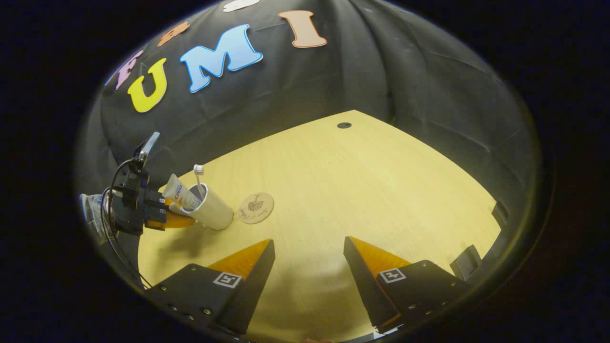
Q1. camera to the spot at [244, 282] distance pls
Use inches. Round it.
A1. Around 3 inches.

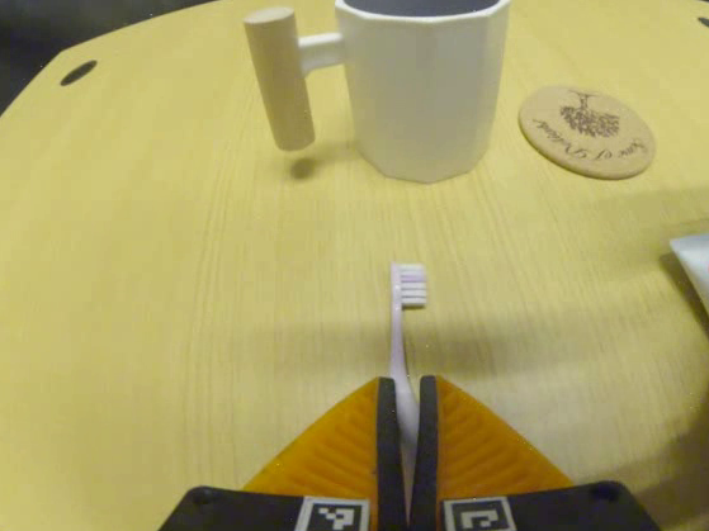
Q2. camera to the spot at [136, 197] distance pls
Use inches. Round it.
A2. Around 10 inches.

